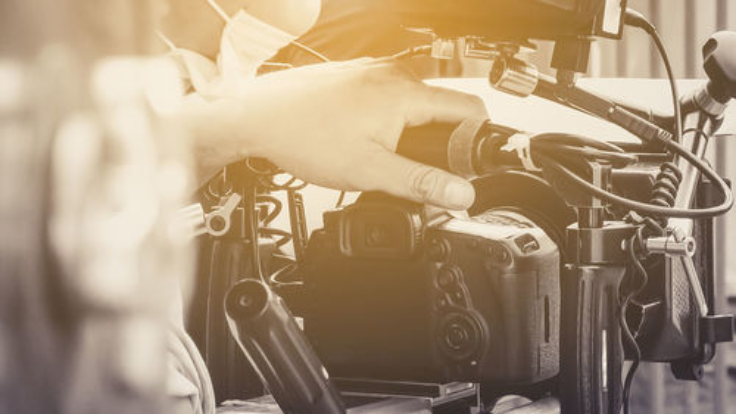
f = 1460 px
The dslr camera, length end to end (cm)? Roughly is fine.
approximately 16 centimetres

